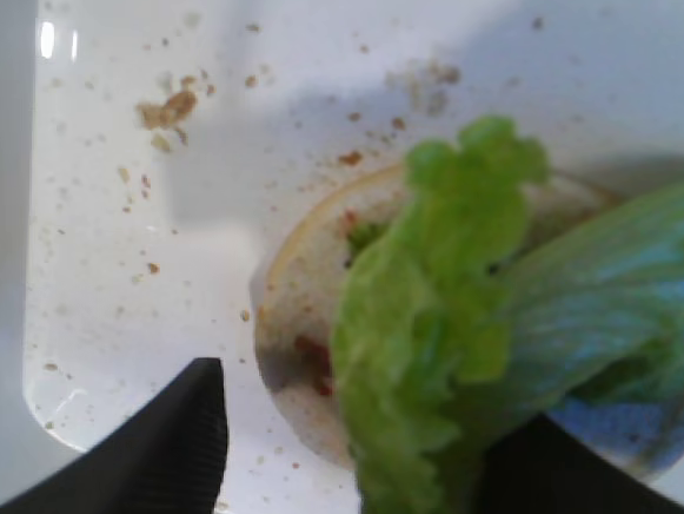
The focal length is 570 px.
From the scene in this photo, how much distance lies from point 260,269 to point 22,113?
62 millimetres

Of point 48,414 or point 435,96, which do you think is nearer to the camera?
point 435,96

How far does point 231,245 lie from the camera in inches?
5.21

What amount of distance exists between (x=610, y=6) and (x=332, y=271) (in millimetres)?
66

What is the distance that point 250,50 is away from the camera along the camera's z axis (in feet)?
0.361

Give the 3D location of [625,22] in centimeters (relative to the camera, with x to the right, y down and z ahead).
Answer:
(4.7, -3.8, 9.4)

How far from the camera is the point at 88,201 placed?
0.136 meters

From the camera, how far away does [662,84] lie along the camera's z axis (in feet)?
0.320

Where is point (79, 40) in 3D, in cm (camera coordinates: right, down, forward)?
(-5.3, -4.4, 11.7)

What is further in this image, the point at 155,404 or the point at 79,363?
the point at 79,363

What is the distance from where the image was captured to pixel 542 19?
0.317 feet

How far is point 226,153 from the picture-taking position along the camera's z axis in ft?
0.399

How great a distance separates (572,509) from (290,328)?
6.7 cm

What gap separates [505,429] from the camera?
9.1 cm

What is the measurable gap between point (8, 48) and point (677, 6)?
126mm

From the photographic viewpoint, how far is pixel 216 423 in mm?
90

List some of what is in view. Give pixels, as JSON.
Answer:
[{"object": "lettuce", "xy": [457, 335]}]

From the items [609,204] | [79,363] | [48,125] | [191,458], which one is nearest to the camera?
[191,458]
